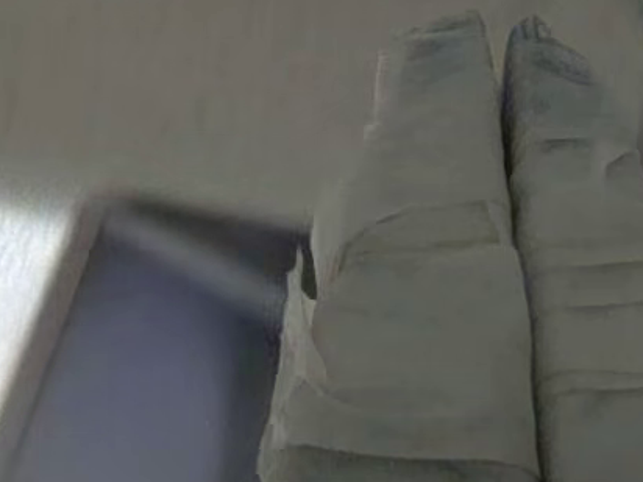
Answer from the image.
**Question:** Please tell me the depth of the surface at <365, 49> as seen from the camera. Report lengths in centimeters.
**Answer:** Depth: 35.5 cm.

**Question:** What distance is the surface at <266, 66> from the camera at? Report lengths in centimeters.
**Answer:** Depth: 37.0 cm.

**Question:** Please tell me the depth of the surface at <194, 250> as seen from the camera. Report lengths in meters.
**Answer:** About 0.423 m.

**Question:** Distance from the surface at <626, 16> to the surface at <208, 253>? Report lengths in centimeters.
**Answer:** Roughly 20.3 cm.

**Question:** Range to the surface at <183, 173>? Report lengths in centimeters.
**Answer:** The depth is 37.7 cm.

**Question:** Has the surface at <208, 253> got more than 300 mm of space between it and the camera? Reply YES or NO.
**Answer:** YES

